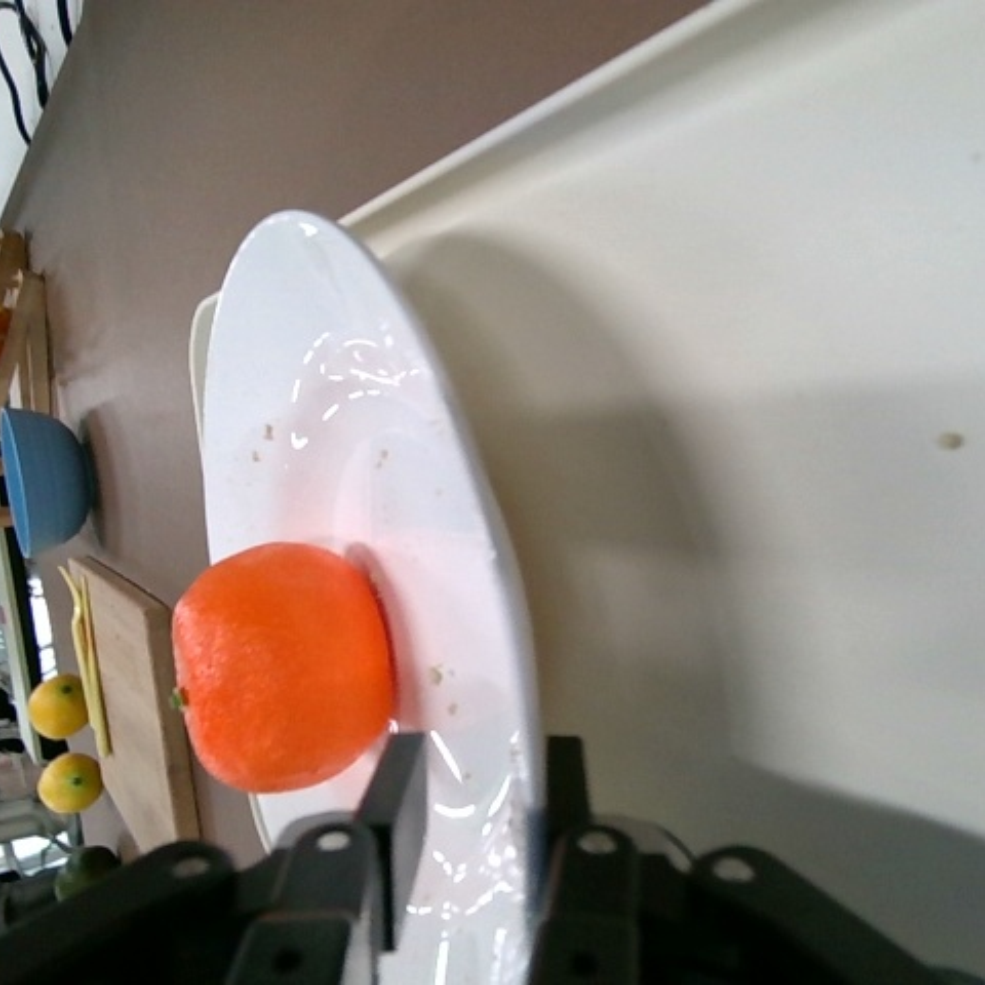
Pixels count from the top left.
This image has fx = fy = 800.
Input: How wide is the orange from the gripper's point of view? [metres] Leave out the unit.
Output: 0.059
Input: Find the depth of the orange. [metres] Leave out the unit.
Output: 0.207
